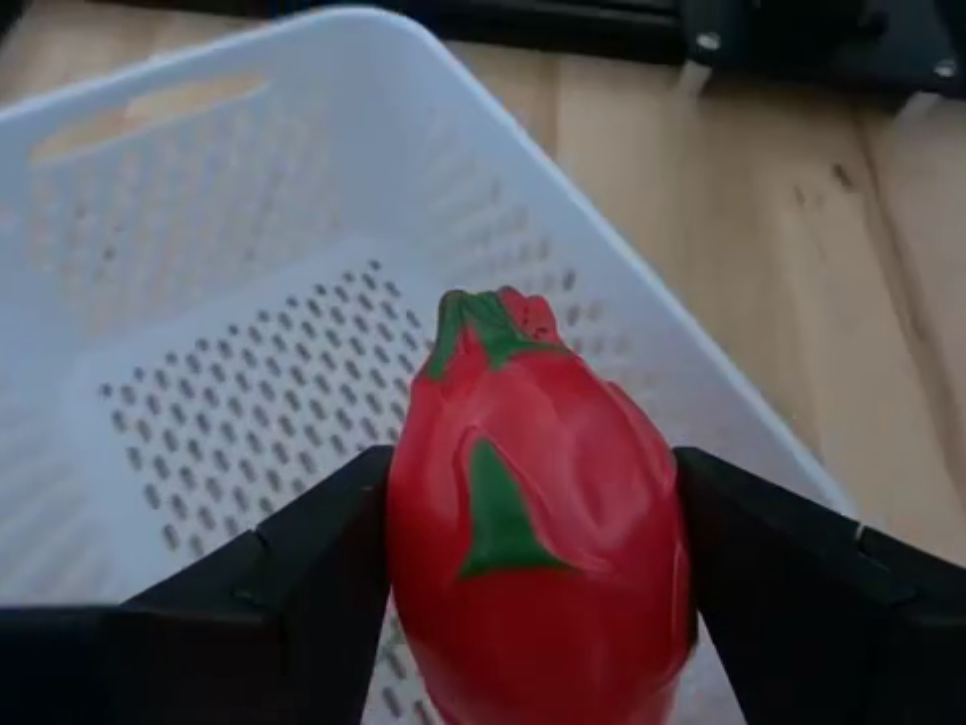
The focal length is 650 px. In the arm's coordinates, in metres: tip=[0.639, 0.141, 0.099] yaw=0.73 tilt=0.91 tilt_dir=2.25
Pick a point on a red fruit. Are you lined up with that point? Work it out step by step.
Red fruit: pixel (536, 528)
Where the gripper would land if it went straight down: (536, 482)
Offset right in the image: about -0.004 m
Offset up in the image: about -0.017 m
Image right, in the arm's axes = (cos(yaw), sin(yaw)) = (cos(0.73), sin(0.73)) = (0.745, 0.667)
Image up, in the arm's axes = (-sin(yaw), cos(yaw)) = (-0.667, 0.745)
Move = offset right * image right + offset up * image up = -0.004 * (0.745, 0.667) + (-0.017) * (-0.667, 0.745) = (0.008, -0.015) m
New position = tip + move = (0.639, 0.141) + (0.008, -0.015) = (0.647, 0.126) m
Distance to move = sqrt(0.008^2 + (-0.015)^2) = 0.017 m
Lined up (within 0.02 m)? 0.017 < 0.02, so yes
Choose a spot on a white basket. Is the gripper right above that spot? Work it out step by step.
White basket: pixel (47, 244)
Where the gripper would land if it went straight down: (536, 482)
Offset right in the image: about -0.129 m
Offset up in the image: about 0.085 m
Image right, in the arm's axes = (cos(yaw), sin(yaw)) = (cos(0.73), sin(0.73)) = (0.745, 0.667)
Image up, in the arm's axes = (-sin(yaw), cos(yaw)) = (-0.667, 0.745)
Move = offset right * image right + offset up * image up = -0.129 * (0.745, 0.667) + 0.085 * (-0.667, 0.745) = (-0.153, -0.023) m
New position = tip + move = (0.639, 0.141) + (-0.153, -0.023) = (0.486, 0.118) m
Distance to move = sqrt((-0.153)^2 + (-0.023)^2) = 0.155 m
Lined up (within 0.02 m)? 0.155 >= 0.02, so no
